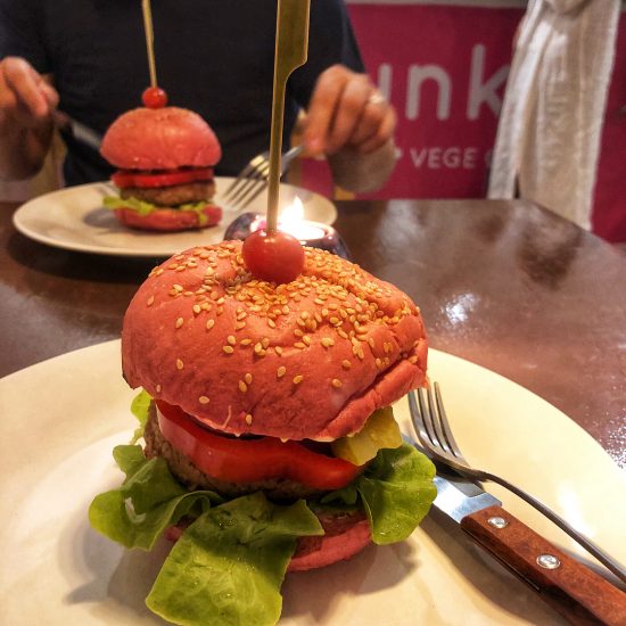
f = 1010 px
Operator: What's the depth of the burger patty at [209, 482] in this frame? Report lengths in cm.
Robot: about 41.9 cm
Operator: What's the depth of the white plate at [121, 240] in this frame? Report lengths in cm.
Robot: about 75.1 cm
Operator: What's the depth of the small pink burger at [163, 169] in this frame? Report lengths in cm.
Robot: about 77.7 cm
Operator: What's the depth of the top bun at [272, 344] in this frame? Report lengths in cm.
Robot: about 39.2 cm
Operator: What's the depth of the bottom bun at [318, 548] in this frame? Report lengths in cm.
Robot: about 41.0 cm
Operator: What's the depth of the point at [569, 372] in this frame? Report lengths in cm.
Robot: about 57.5 cm
